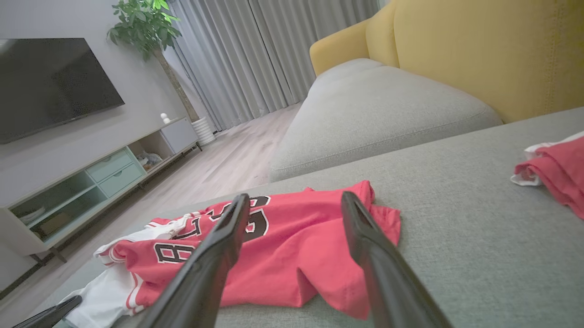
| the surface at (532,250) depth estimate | 0.5 ft |
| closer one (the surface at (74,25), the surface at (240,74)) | the surface at (74,25) |
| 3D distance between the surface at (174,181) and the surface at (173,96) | 5.5 ft |
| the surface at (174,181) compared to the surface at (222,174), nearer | the surface at (222,174) |
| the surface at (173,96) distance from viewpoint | 10.5 ft |
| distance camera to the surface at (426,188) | 0.8 ft |
